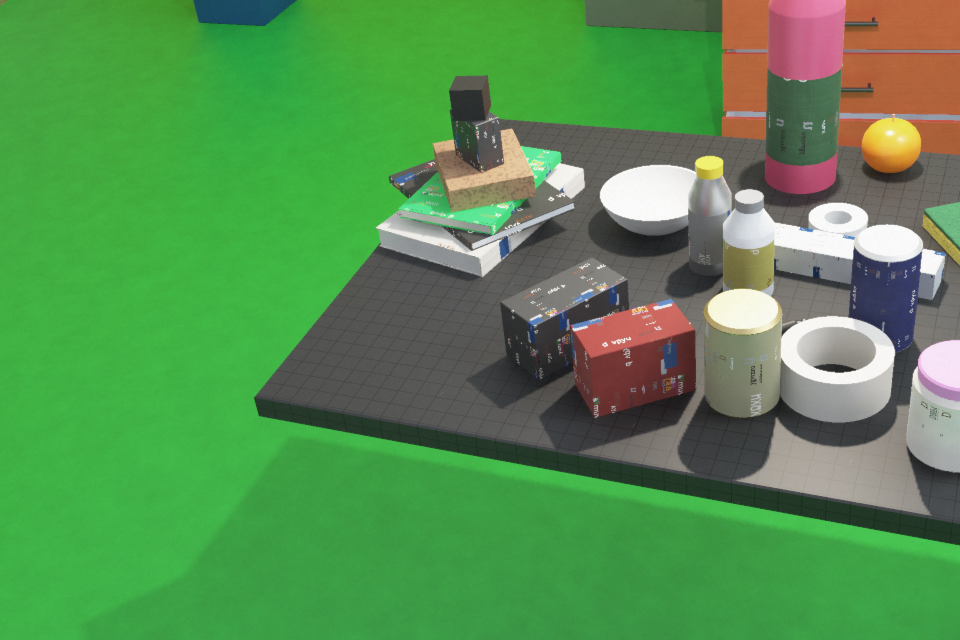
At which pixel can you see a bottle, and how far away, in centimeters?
(748, 245), 135.9 centimeters

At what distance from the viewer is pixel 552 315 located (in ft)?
4.274

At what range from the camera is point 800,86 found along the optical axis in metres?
1.497

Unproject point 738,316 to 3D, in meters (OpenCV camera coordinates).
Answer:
(0.246, -0.003, 1.200)

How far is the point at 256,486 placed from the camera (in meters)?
2.446

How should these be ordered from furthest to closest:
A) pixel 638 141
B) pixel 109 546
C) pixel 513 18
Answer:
pixel 513 18 > pixel 109 546 > pixel 638 141

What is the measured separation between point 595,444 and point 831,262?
0.374 meters

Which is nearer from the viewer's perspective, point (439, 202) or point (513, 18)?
point (439, 202)

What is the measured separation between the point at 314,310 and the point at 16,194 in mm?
1185

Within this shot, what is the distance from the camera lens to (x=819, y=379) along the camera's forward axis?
120.7cm

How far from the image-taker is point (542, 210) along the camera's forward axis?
1543 millimetres

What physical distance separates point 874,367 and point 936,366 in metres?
0.092

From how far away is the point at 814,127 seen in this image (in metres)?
1.526

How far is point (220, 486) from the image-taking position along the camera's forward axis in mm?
2458

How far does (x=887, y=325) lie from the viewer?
1.276 m

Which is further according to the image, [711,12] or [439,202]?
[711,12]

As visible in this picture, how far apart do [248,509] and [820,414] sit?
1.425m

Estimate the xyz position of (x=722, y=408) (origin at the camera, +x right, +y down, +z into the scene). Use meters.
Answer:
(0.239, 0.087, 1.245)
